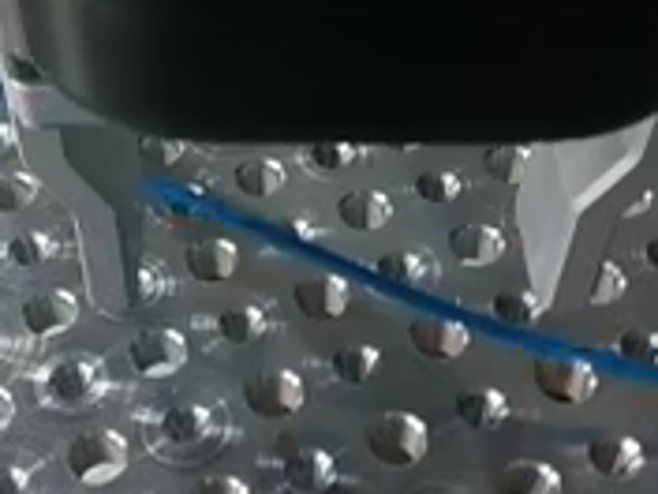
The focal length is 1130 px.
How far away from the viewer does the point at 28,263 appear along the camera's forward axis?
19.1 cm

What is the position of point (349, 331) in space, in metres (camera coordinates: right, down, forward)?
(0.003, 0.013, 0.183)

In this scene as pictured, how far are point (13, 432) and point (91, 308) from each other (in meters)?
0.025

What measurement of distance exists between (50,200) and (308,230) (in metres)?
0.047

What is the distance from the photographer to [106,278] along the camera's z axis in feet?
0.542

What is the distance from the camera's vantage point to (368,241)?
0.194 metres

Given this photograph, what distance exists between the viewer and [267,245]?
0.193 metres

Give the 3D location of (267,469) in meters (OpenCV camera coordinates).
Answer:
(-0.009, 0.033, 0.168)

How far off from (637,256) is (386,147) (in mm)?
47

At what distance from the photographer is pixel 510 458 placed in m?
0.170

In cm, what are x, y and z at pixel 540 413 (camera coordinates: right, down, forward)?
(3.2, 2.5, 17.4)

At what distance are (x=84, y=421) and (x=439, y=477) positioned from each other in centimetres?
5.4

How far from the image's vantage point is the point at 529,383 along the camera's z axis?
177 millimetres

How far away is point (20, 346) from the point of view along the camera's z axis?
180 mm

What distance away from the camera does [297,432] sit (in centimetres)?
17.2

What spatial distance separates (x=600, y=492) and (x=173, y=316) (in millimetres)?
71

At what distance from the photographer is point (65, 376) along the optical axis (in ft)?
0.582
